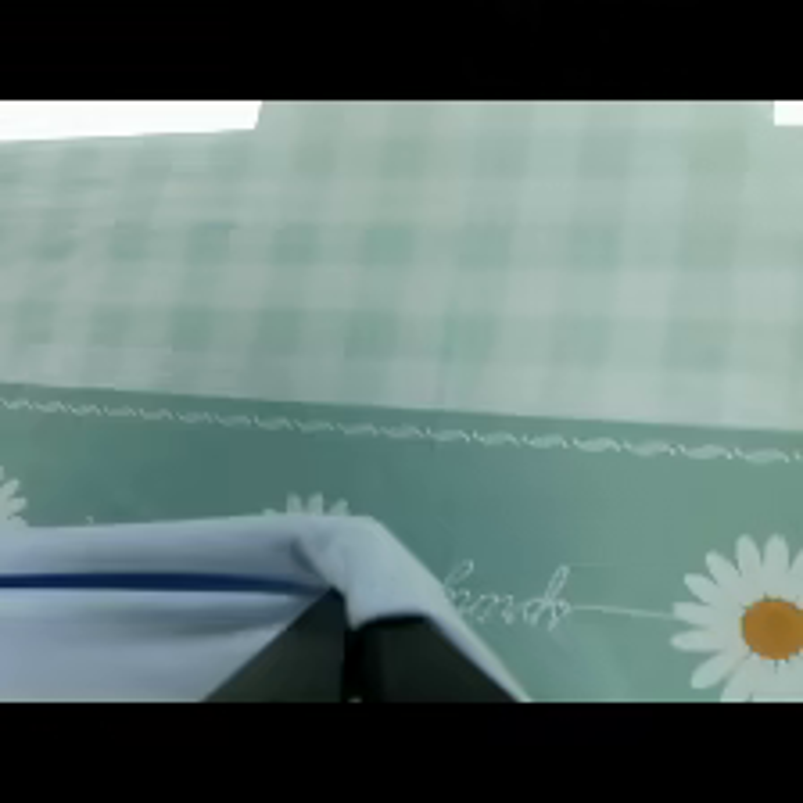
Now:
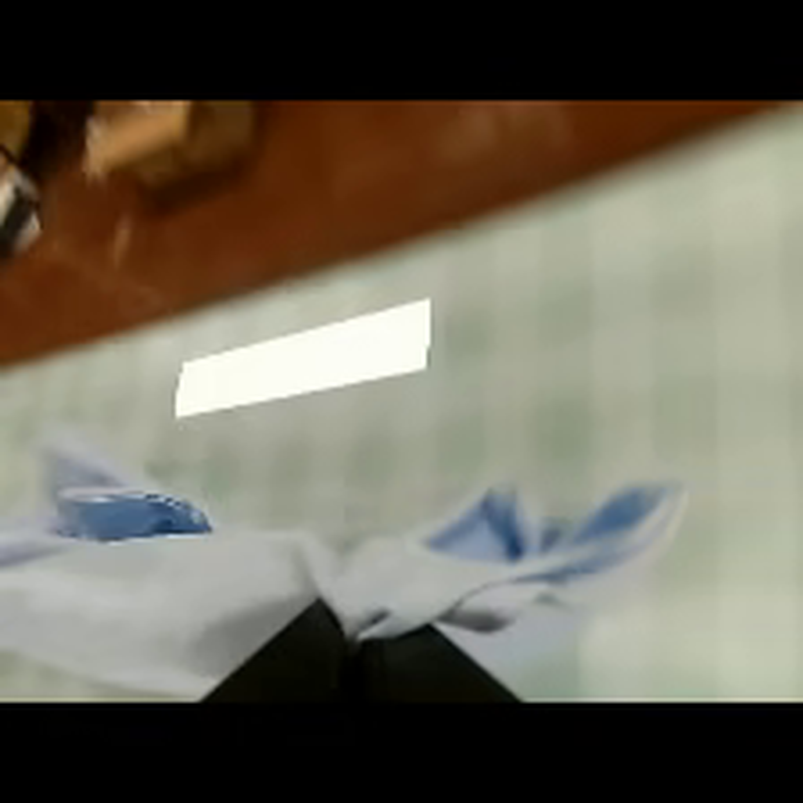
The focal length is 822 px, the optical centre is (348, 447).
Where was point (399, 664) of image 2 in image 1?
on the gripper
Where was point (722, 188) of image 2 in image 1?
out of view
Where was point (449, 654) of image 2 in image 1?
on the gripper
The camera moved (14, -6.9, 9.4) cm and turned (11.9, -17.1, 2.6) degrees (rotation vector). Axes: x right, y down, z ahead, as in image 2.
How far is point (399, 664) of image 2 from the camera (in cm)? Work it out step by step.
Match in image 1: it moves with the camera, so can't triangulate
Estimated depth ~ 14.8 cm
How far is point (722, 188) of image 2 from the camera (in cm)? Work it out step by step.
Match in image 1: out of view, so can't triangulate
Estimated depth ~ 49.2 cm
